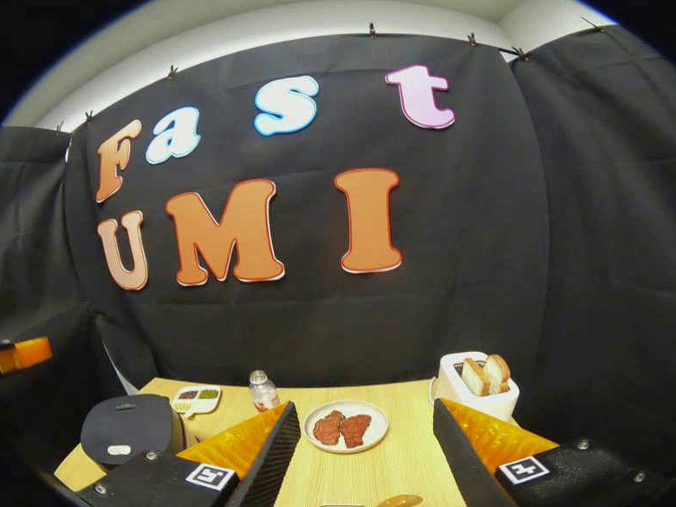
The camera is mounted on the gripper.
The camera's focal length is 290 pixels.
<question>Say how far pixel column 509, row 397 is from pixel column 284, row 81. Report lengths in m. Just the number.</question>
<answer>1.067</answer>
<question>Next: pixel column 534, row 269 or pixel column 215, row 336, which is closer to the camera?</question>
<answer>pixel column 534, row 269</answer>
<question>Tell me if pixel column 509, row 397 is nearer to the camera than 0.2 m.</question>
<answer>nope</answer>
<question>Pixel column 128, row 234 from pixel column 281, row 289, distance? Report lengths in m. Just the number.</question>
<answer>0.628</answer>
<question>Checking: how far is pixel column 281, row 289 from my camera right now? Report lengths in m. Just the number.</question>
<answer>0.768</answer>
<question>Estimate the camera's range to pixel column 128, row 234. Report lengths in m. Just the number.</question>
<answer>0.781</answer>
<question>2 m: is pixel column 284, row 81 farther than that from the camera?</question>
<answer>nope</answer>
